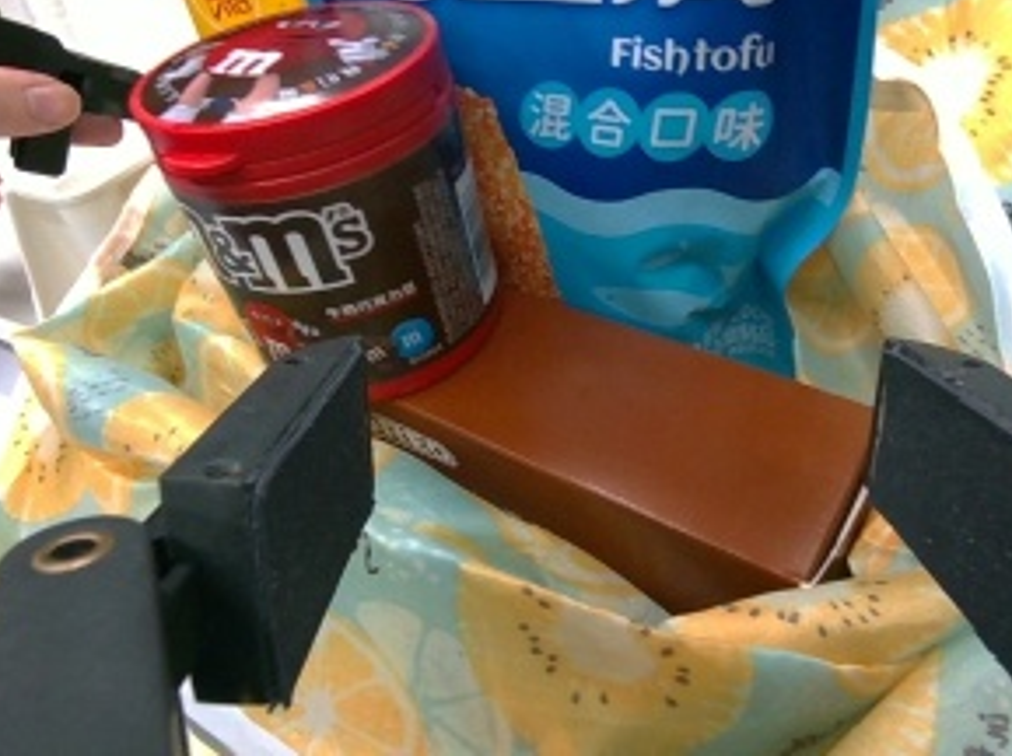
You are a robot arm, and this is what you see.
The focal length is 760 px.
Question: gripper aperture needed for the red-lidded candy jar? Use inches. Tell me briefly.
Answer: About 2.2 inches.

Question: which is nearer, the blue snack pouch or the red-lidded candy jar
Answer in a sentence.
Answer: It's the red-lidded candy jar.

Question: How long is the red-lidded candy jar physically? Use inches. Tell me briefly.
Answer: Best guess, 3.4 inches.

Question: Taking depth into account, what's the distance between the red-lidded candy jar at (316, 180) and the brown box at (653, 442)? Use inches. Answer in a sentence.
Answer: It's about 3.4 inches.

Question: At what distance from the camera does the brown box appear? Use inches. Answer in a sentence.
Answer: The depth is 6.5 inches.

